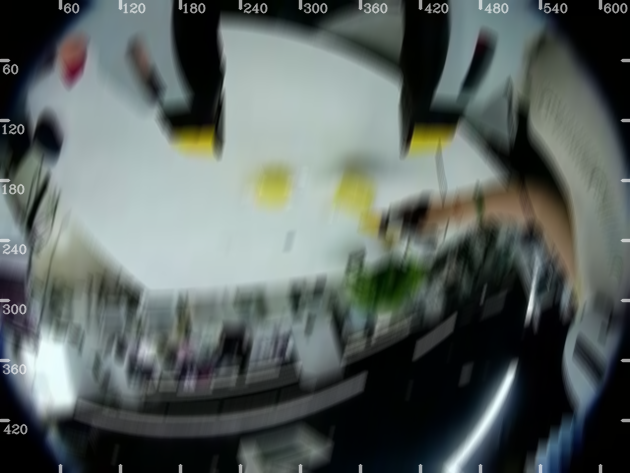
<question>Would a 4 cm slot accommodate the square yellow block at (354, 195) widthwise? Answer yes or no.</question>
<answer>No</answer>
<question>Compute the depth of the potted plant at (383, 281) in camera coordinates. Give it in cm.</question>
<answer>Approximately 86.8 cm</answer>
